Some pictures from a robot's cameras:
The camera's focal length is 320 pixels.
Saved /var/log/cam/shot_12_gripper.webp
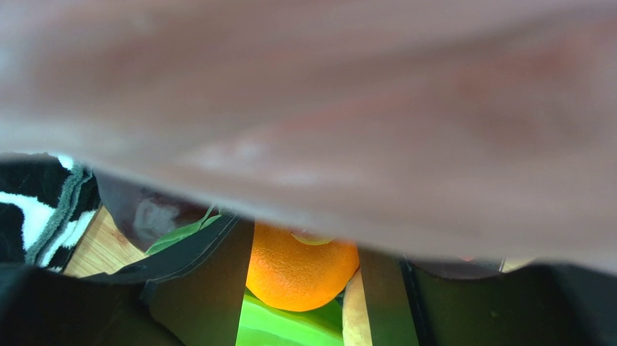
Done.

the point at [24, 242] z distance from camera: 24.4 centimetres
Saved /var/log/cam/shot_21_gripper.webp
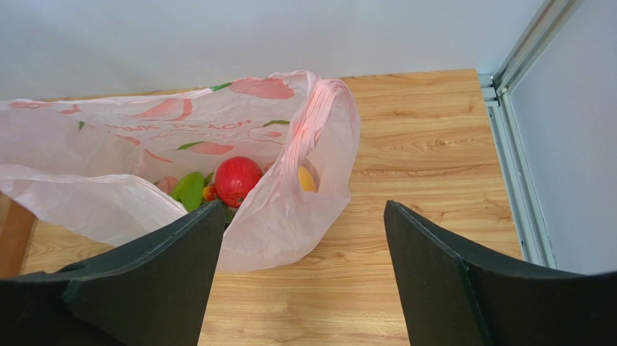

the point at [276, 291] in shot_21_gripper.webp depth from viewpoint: 47.4 centimetres
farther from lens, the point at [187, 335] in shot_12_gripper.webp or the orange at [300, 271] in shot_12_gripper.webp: the orange at [300, 271] in shot_12_gripper.webp
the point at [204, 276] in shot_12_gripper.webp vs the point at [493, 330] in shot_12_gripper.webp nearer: the point at [493, 330] in shot_12_gripper.webp
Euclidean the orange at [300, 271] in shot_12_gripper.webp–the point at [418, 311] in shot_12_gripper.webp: 9.1 centimetres
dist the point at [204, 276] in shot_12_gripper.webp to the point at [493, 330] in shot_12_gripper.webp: 6.8 centimetres
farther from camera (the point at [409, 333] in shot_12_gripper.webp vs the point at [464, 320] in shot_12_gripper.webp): the point at [409, 333] in shot_12_gripper.webp
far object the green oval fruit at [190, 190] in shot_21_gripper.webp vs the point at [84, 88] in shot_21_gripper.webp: the point at [84, 88] in shot_21_gripper.webp
